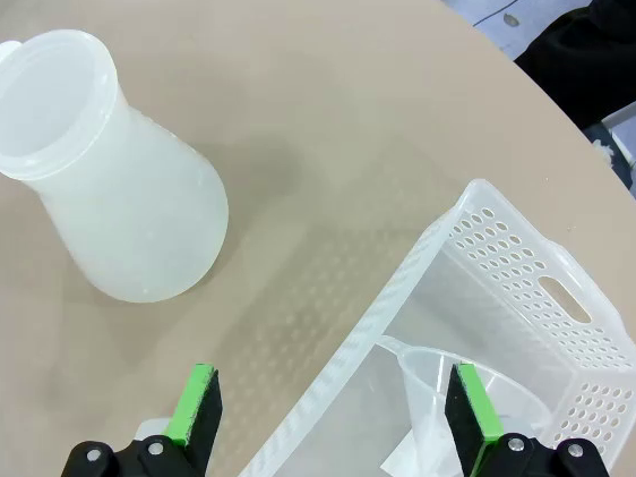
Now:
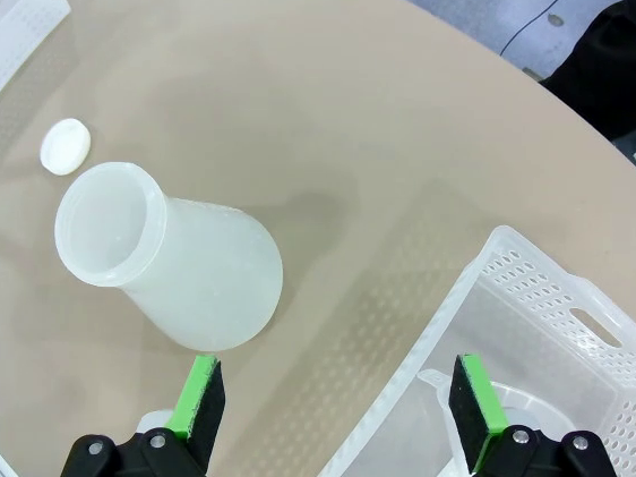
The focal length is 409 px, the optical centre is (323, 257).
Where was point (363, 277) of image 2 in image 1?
[317, 229]
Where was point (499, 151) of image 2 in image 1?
[466, 115]
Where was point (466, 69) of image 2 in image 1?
[438, 32]
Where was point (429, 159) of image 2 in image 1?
[394, 113]
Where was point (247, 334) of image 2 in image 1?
[183, 285]
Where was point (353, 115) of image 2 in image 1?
[317, 60]
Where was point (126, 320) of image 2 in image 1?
[47, 265]
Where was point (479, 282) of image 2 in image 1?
[439, 246]
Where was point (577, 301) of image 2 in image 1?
[550, 269]
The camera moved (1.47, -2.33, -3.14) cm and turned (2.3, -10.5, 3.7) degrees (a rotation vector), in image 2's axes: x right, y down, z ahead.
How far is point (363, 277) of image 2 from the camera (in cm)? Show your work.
In image 1: (317, 229)
Lens distortion: small
With the camera's turn undone = (317, 229) rotated by (-2.3, 10.5, -3.7) degrees = (391, 243)
Disparity in y = 243 − 277 = -34 px
Pixels from centre = 243 − 257 = -14 px
Depth = (focal length × move down − pixels from centre × move ahead) / disparity = (409 × (-2.33) − (-14) × (-3.14)) / (-34) = (-952.97 − 43.96) / (-34) = -996.93 / (-34) = 29.3 cm
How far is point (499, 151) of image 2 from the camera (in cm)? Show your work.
In image 1: (466, 115)
Lens distortion: too large to triangulate
Depth ≈ 31.8 cm
